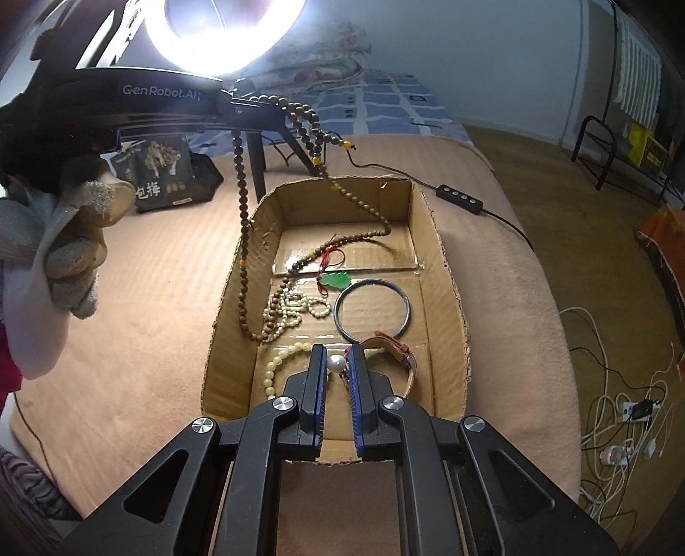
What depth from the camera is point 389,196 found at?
283mm

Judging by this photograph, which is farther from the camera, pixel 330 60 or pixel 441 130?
pixel 330 60

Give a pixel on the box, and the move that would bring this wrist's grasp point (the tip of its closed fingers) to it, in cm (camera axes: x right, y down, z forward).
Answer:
(445, 265), offset (8.4, -5.1, 6.5)

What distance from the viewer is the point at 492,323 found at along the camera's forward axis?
0.223m

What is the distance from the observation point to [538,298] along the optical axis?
0.762ft

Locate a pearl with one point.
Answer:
[335,364]

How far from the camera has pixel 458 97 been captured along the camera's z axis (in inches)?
45.25

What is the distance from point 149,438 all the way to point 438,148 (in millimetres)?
625

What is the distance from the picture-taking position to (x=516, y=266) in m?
0.258

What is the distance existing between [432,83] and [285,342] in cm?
161.1

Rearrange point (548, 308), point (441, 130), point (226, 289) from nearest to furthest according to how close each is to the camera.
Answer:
1. point (226, 289)
2. point (548, 308)
3. point (441, 130)

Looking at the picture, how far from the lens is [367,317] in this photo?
23.9 centimetres

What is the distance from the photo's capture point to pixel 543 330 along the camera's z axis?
8.26 inches

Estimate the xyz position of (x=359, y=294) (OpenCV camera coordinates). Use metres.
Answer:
(0.022, 0.010, 0.254)

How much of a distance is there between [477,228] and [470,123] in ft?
4.922

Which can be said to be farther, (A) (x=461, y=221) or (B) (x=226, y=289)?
(A) (x=461, y=221)

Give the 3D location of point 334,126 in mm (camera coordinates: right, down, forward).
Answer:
(-8, -392, 572)

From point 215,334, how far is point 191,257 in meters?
0.201

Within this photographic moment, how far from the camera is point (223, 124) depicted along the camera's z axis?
12.5cm
